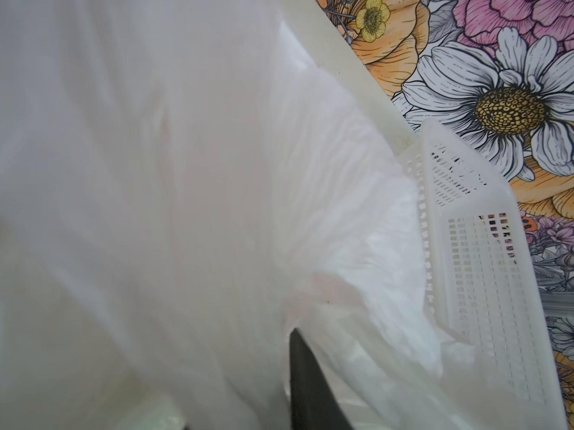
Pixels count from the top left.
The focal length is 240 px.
How far off is pixel column 533, row 41 from pixel column 416, row 89 (inches)? Leave out the unit.
6.2
Estimate depth: pixel column 547, row 102. Use inches. Leave out the unit.
17.0
From the viewpoint of this shot, is pixel column 455, row 262 under 12 inches away? Yes or no?
no
